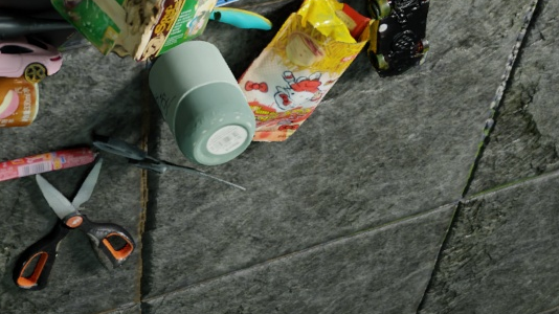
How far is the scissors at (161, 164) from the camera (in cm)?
99.4
